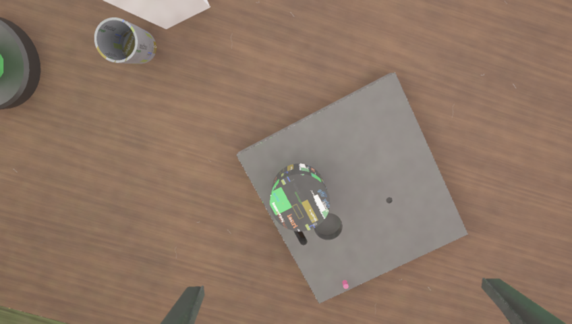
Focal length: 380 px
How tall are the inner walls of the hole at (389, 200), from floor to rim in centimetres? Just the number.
0.4
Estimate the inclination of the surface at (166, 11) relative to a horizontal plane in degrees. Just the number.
90
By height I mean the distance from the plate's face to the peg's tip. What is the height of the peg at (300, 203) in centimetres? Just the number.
4.4
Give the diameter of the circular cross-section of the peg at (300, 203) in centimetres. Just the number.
5.3
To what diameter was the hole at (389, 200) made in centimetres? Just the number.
0.7
